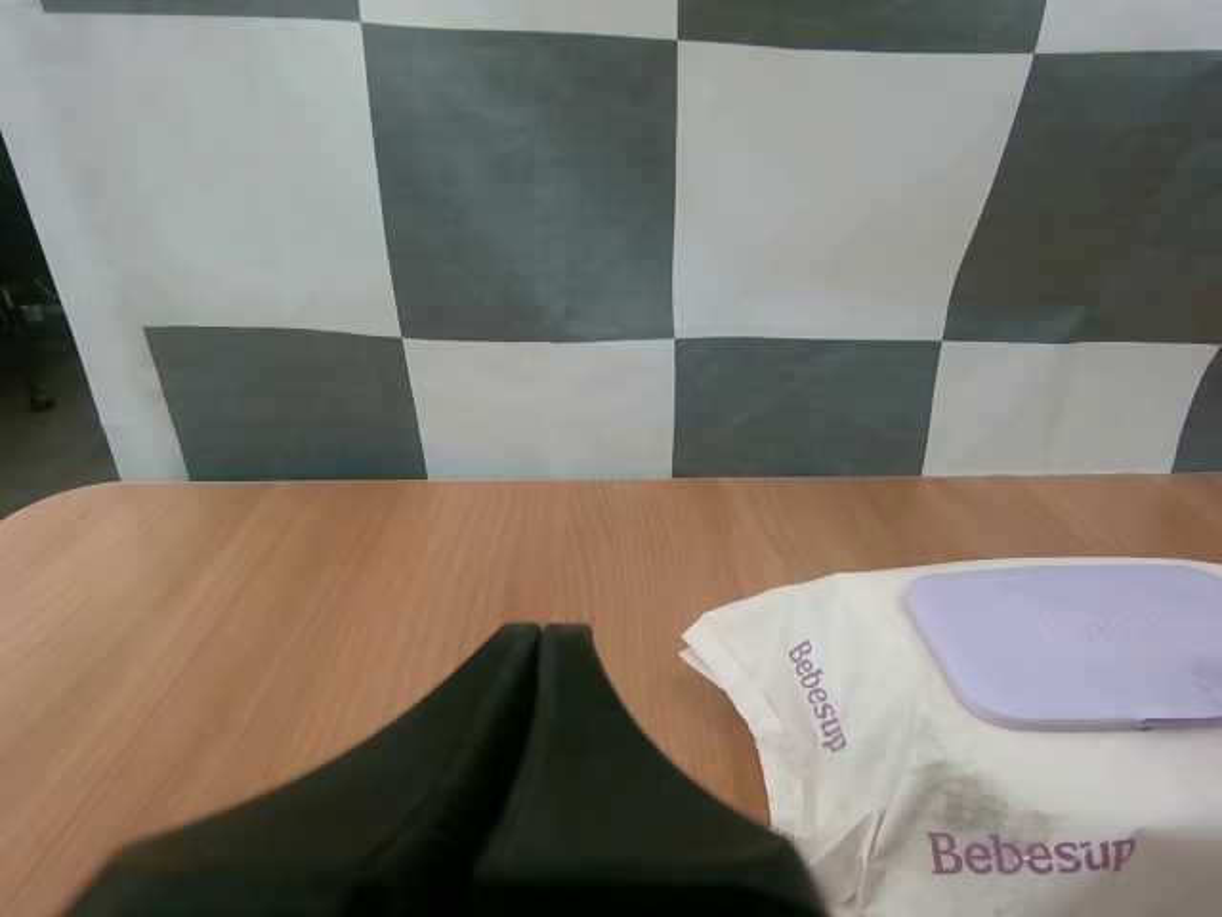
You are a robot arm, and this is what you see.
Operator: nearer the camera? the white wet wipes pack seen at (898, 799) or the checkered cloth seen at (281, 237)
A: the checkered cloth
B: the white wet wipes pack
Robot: B
